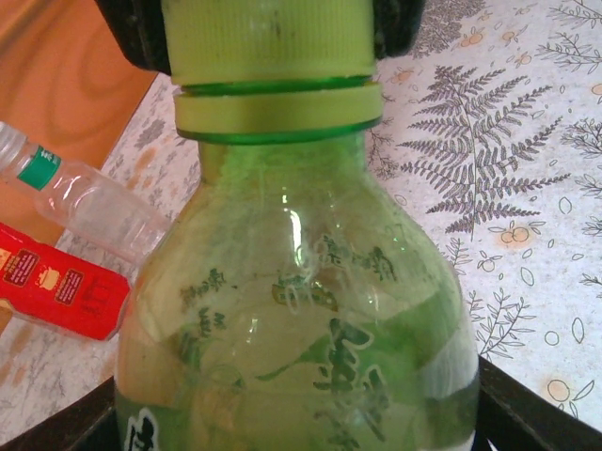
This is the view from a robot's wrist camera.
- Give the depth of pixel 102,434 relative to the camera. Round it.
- roughly 6 cm
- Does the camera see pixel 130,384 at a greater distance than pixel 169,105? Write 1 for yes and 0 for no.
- 0
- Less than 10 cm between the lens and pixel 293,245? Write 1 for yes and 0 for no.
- 1
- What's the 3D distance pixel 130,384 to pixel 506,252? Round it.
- roughly 19 cm
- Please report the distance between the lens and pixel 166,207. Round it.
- roughly 41 cm
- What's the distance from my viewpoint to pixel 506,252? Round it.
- roughly 20 cm
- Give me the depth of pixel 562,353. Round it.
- roughly 16 cm
